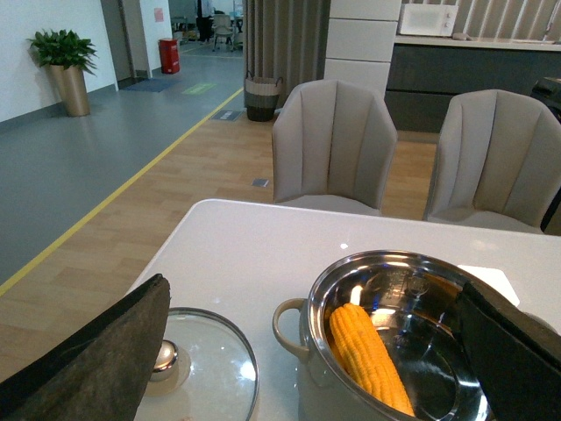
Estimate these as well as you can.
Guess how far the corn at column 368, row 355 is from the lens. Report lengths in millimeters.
Roughly 369 mm.
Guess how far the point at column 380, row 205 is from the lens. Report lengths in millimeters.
Roughly 1448 mm.
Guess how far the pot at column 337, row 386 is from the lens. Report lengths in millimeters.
Roughly 324 mm.
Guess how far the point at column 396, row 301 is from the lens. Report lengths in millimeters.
Roughly 466 mm.
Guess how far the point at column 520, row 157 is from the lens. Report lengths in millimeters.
Roughly 1338 mm.
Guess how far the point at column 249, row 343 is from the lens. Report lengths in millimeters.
Roughly 495 mm.
